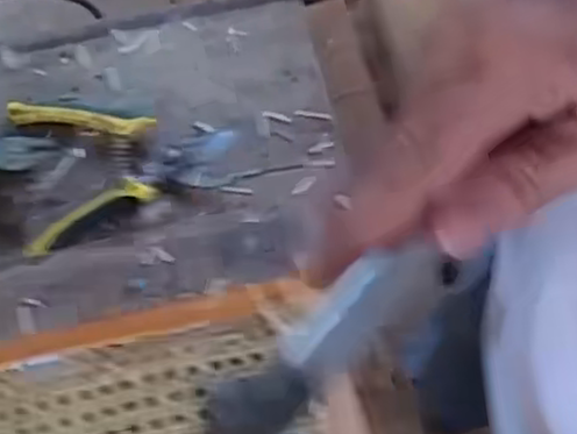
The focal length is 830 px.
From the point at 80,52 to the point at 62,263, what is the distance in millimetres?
219

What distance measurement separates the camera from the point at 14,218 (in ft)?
2.14

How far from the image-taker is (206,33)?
2.376 feet

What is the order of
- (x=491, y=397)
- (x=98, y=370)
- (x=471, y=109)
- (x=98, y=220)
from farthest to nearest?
(x=98, y=220) > (x=491, y=397) > (x=98, y=370) > (x=471, y=109)

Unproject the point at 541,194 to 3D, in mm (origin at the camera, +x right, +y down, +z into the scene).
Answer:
(78, -7, 260)

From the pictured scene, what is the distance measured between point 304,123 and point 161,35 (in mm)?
147

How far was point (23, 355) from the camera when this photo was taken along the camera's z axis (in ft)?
1.67

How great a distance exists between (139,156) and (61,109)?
0.246ft

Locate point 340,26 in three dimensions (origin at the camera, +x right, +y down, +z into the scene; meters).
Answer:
(0.097, -0.359, 1.600)

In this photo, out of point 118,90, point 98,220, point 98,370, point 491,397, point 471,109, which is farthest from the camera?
point 118,90

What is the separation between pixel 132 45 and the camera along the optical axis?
2.352ft

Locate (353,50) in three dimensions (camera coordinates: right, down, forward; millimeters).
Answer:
(119, -309, 1579)

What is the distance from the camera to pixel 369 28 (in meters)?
1.60

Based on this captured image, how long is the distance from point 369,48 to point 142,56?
3.062ft

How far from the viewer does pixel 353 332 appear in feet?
0.83

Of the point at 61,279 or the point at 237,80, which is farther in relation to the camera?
the point at 237,80

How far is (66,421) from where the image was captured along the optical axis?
1.614 feet

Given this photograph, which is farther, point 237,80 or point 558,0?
point 237,80

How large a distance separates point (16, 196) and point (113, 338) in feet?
0.67

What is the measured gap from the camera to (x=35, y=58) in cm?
71.0

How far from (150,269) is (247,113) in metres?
0.20

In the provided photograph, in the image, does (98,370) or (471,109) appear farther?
(98,370)

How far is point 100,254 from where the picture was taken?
58.6cm
